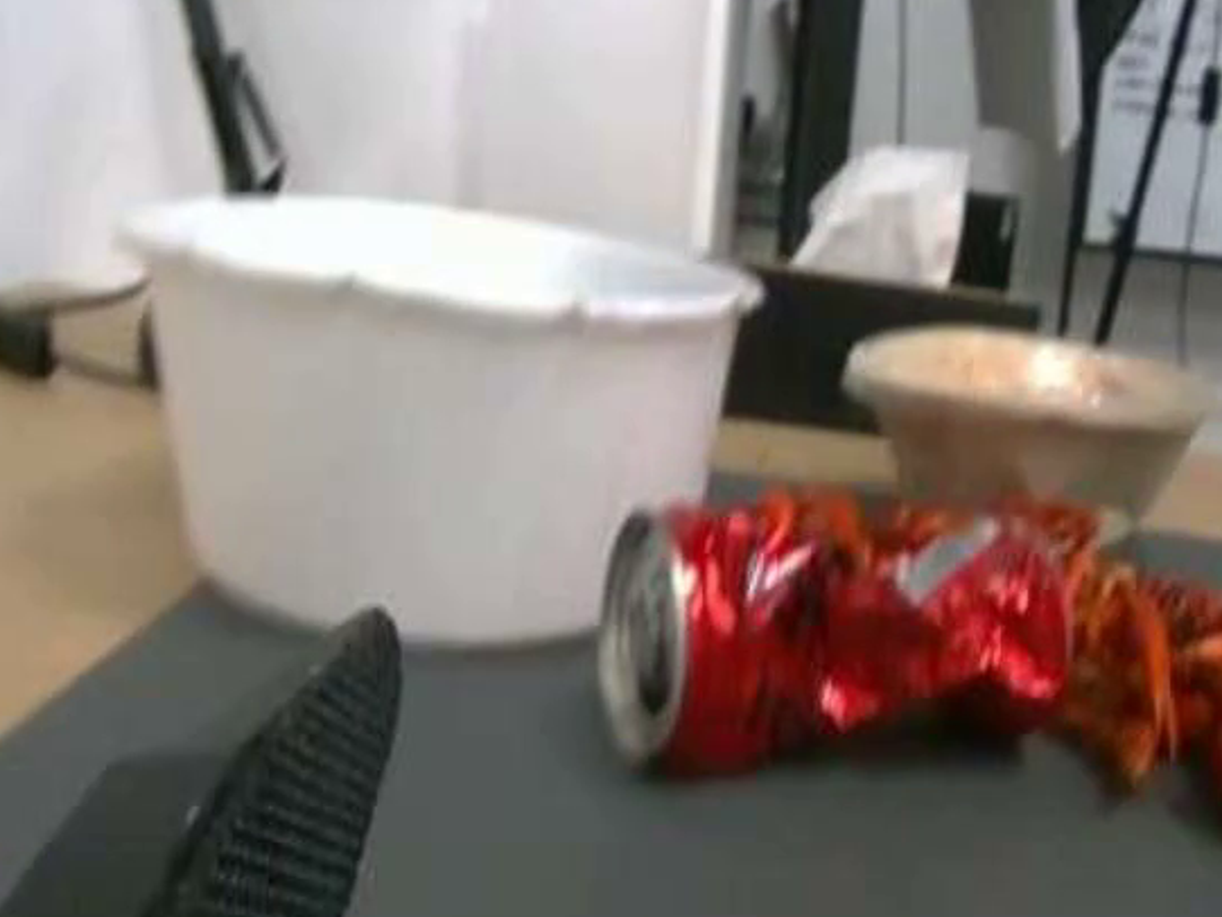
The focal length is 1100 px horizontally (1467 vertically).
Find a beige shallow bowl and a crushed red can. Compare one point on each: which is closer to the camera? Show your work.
Beige shallow bowl: pixel (985, 412), depth ≈ 43.8 cm
Crushed red can: pixel (760, 638), depth ≈ 28.9 cm
Comparison: 28.9 < 43.8
Closer to the camera: crushed red can
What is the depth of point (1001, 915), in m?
0.256
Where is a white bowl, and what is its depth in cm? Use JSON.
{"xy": [430, 400], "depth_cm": 31.4}
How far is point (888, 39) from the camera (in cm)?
259.7
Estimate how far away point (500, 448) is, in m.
0.325
